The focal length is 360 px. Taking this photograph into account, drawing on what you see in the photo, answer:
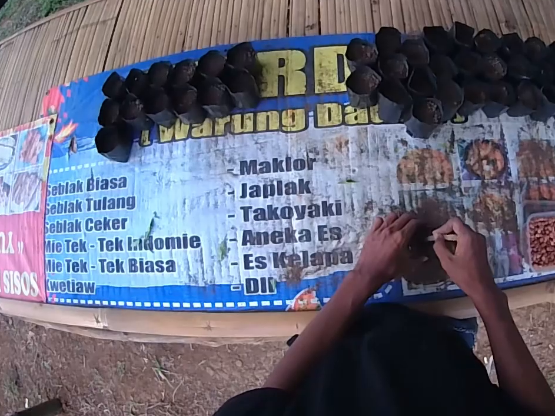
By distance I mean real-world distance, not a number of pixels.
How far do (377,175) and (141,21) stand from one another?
0.743 metres

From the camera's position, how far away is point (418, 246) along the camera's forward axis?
0.599 m

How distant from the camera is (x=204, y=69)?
2.235 feet

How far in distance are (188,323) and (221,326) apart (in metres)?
0.073

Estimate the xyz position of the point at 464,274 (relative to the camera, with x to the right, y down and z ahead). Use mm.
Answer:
(261, 98, 459)

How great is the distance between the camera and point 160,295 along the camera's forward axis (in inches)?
27.69

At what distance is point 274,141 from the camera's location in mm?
708

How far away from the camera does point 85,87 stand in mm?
828

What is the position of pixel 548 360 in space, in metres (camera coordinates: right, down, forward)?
(1.190, 0.746, 1.206)

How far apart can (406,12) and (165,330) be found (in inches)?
34.21

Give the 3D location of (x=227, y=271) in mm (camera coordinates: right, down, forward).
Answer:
(-99, 120, 688)

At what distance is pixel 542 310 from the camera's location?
1.235 meters

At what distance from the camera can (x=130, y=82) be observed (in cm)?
72.3

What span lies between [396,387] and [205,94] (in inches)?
23.95

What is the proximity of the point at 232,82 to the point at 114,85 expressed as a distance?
29.9 cm

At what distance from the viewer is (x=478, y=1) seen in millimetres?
688

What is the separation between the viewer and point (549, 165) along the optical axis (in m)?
0.611

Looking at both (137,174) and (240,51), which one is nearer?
(240,51)

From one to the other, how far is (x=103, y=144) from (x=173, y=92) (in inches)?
8.34
